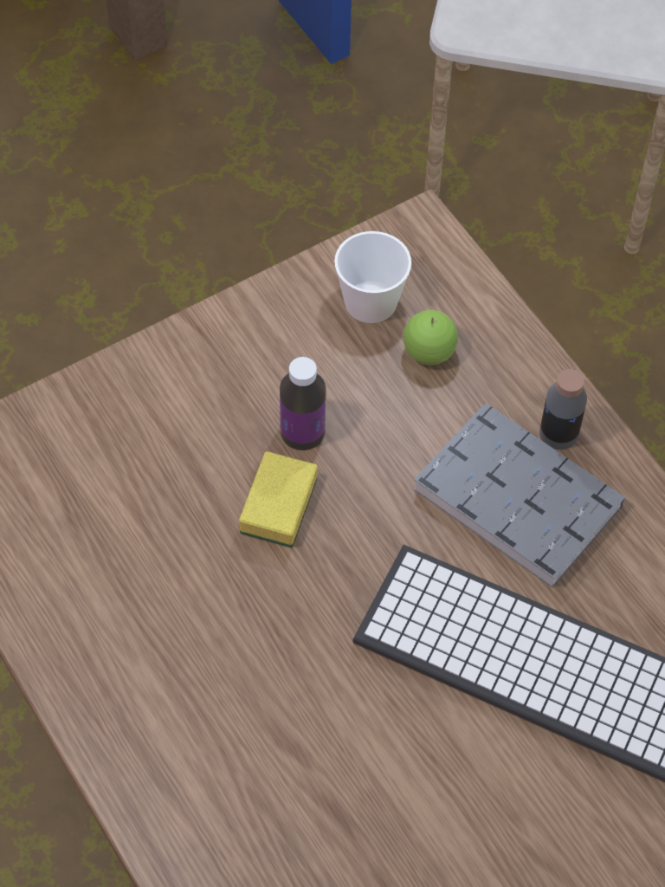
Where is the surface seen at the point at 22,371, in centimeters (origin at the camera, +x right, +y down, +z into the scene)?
(-54.7, -12.8, 334.5)

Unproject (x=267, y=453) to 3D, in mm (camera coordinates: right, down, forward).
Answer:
(-74, 11, 2149)

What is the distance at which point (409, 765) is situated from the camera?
1988mm

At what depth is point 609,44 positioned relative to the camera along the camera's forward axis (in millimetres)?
3151

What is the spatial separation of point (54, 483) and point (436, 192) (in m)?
1.495

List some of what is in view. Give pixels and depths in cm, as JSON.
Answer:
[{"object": "keyboard", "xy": [521, 658], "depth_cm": 203.5}, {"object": "bottle", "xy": [302, 405], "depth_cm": 210.9}]

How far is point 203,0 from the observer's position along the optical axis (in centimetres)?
382.0

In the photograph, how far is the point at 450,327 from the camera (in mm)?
2217

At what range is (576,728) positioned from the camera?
1996mm

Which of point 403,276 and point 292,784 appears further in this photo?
point 403,276

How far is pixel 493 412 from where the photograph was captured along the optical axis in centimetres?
219.2

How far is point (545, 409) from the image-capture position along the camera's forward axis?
2.156 meters

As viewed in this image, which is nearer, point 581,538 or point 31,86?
point 581,538

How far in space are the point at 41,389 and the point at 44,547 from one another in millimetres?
211

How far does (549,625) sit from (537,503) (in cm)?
15.0

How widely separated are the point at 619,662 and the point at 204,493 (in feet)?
1.650

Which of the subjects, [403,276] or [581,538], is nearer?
[581,538]

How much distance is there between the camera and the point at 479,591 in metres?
2.077
